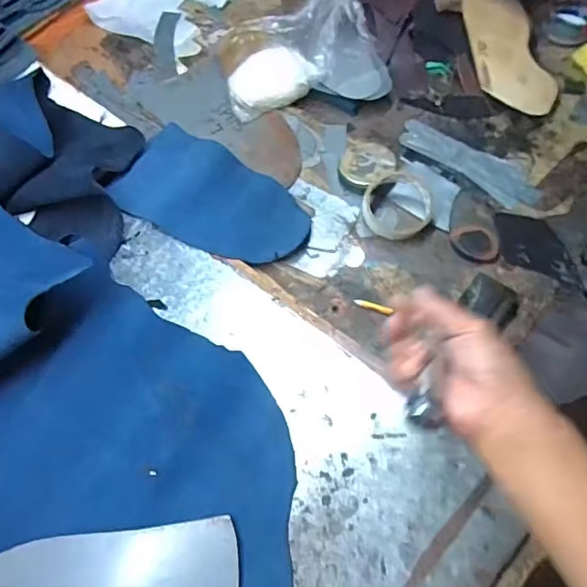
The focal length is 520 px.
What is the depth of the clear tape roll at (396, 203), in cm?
66.2
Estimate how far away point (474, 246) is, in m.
0.63
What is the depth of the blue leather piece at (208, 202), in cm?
71.4
